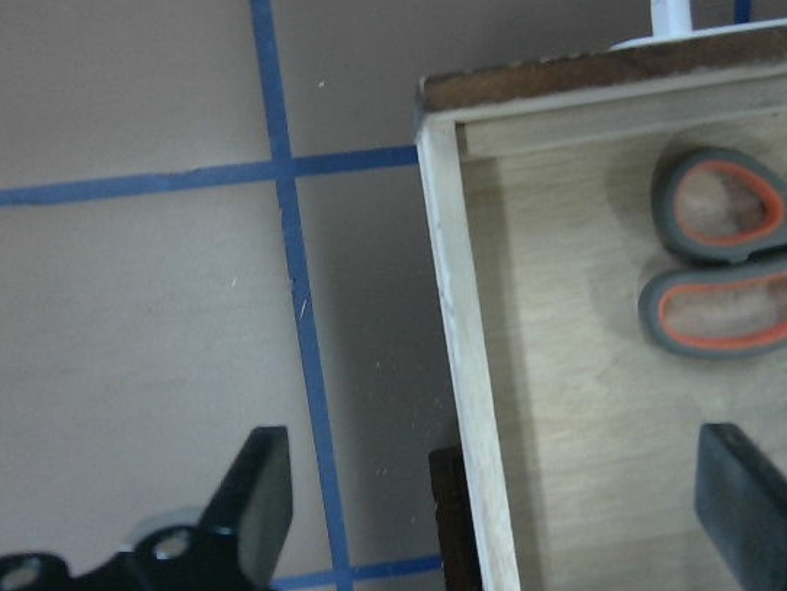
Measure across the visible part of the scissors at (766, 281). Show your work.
Actual size ≈ 6.6 cm
Endpoints: (759, 353), (778, 179)
Size in pixels = sqrt((778 - 759)^2 + (353 - 179)^2) = 175 px
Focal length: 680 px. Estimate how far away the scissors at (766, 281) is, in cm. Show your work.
Distance from the camera = focal length * actual size / size in pixels = 680 * 6.6 / 175 = 25.6 cm
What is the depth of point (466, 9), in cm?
33.4
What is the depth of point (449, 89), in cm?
17.8
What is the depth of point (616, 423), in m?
0.26
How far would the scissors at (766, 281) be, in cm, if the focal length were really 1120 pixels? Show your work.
Distance from the camera = focal length * actual size / size in pixels = 1120 * 6.6 / 175 = 42.2 cm
